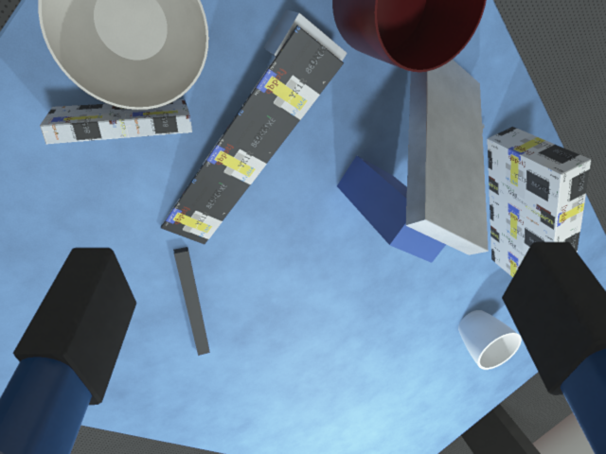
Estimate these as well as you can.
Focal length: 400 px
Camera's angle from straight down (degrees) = 37
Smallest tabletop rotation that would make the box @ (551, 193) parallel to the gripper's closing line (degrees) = 71
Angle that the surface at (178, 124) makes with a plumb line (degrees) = 90
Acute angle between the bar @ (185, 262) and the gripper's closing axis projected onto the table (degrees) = 89
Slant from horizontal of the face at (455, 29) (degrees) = 90
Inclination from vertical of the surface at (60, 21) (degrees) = 25
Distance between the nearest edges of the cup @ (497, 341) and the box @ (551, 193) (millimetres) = 94
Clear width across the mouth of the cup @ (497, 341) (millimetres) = 72
